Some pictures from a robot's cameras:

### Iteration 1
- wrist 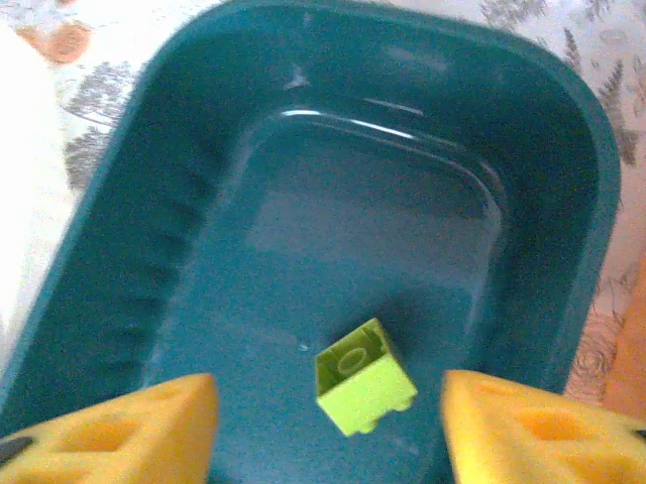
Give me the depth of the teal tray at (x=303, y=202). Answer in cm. about 19.0 centimeters

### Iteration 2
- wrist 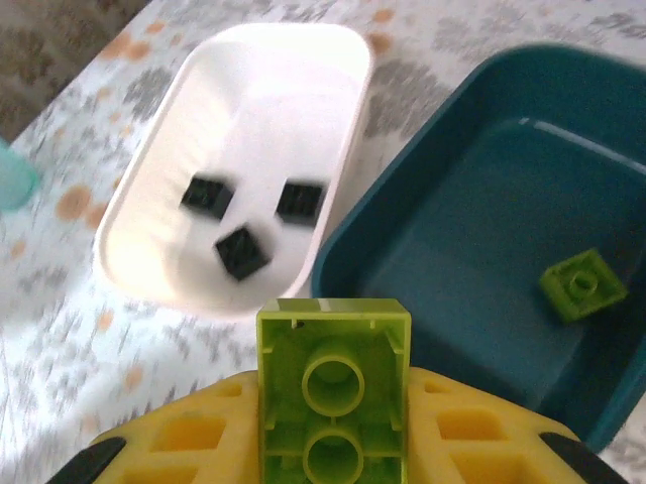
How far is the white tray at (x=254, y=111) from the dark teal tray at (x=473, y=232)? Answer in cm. about 23.1 centimeters

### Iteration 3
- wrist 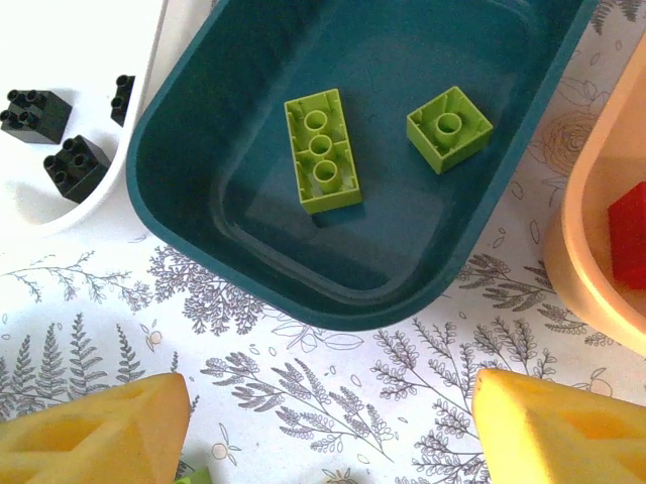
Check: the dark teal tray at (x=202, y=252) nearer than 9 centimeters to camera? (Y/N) N
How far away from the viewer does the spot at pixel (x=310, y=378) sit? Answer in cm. about 20.8 centimeters
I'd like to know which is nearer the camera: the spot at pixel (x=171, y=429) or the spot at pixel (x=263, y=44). the spot at pixel (x=171, y=429)
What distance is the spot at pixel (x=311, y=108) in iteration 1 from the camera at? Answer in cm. about 18.7 centimeters

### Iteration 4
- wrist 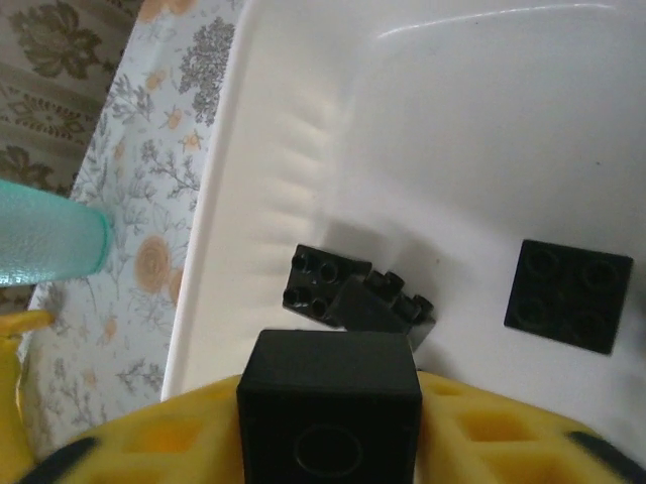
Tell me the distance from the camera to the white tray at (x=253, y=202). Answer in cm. about 17.6 centimeters
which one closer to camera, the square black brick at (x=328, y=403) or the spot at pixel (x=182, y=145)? the square black brick at (x=328, y=403)
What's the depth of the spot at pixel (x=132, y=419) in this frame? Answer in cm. about 6.9 centimeters

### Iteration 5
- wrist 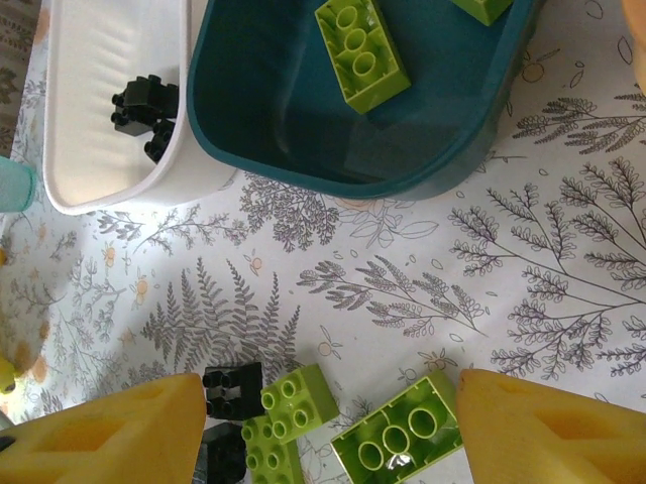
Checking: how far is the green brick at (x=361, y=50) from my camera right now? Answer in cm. about 20.7 centimeters
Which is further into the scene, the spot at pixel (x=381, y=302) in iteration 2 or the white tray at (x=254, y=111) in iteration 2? the white tray at (x=254, y=111) in iteration 2

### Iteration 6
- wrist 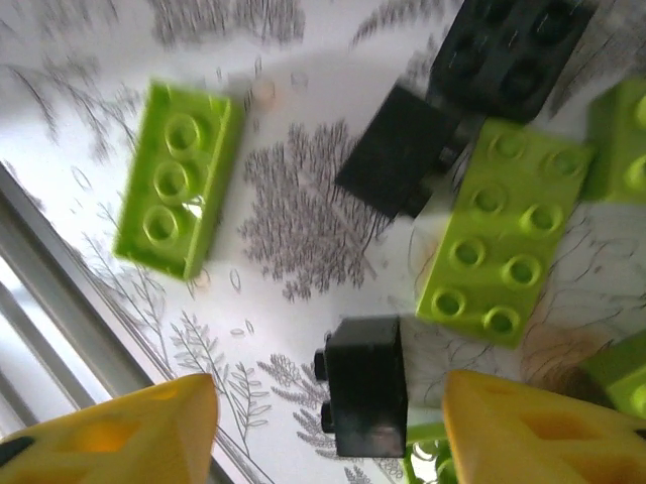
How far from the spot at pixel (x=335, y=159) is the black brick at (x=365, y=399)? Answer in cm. about 7.7 centimeters
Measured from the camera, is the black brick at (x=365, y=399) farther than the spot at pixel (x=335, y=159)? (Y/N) N
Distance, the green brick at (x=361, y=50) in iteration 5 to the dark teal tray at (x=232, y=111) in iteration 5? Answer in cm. about 8.1 centimeters
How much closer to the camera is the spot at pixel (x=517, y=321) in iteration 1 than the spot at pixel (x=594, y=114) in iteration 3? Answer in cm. 7.8 centimeters
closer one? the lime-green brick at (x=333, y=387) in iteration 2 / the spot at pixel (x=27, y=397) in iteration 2 the lime-green brick at (x=333, y=387) in iteration 2
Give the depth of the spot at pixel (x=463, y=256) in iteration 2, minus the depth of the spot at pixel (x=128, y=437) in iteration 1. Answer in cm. 20.4 centimeters
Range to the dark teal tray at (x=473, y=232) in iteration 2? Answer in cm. about 28.1 centimeters
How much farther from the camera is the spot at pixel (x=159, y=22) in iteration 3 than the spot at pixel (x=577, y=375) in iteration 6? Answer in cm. 8.4 centimeters
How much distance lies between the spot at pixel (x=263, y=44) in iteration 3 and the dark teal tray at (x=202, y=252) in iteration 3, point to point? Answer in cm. about 14.1 centimeters
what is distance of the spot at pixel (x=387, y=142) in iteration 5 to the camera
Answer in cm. about 21.7 centimeters
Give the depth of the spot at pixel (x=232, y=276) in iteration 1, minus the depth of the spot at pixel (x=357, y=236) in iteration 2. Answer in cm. -5.7 centimeters
